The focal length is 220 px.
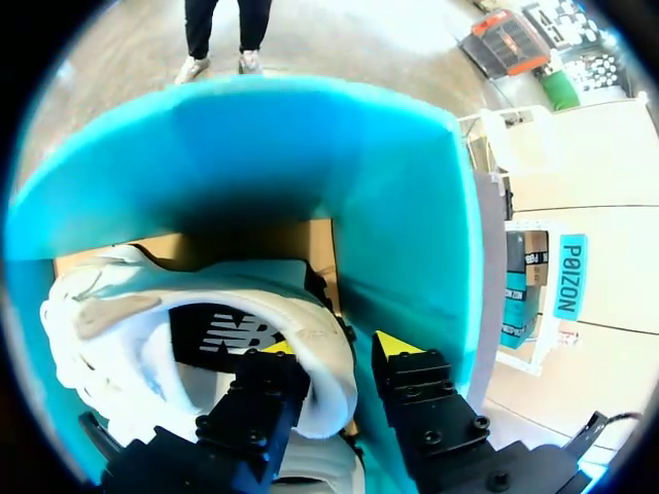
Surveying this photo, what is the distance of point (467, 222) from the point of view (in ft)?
0.200

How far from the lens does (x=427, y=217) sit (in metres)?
0.078

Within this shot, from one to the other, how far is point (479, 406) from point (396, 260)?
19.80 inches

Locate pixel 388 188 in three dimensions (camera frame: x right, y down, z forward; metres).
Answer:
(0.021, -0.030, 0.097)

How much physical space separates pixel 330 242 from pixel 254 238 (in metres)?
0.063

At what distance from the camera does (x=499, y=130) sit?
90.6cm

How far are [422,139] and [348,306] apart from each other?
13.9 centimetres

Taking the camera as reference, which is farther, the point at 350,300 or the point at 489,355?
the point at 489,355

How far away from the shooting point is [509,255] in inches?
36.65

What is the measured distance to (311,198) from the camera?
11.8cm

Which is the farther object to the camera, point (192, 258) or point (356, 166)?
point (192, 258)

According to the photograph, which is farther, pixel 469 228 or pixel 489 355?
pixel 489 355

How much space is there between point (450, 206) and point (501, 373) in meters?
1.941

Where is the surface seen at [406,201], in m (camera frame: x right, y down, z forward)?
(0.026, -0.022, 0.087)

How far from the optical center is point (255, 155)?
6.5 cm

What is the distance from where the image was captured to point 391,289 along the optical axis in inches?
4.35

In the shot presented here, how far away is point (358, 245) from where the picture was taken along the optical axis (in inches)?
5.52

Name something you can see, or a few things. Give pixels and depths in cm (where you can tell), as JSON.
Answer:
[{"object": "teal box wall", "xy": [411, 207], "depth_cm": 8.5}, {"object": "shoe", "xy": [154, 310]}]
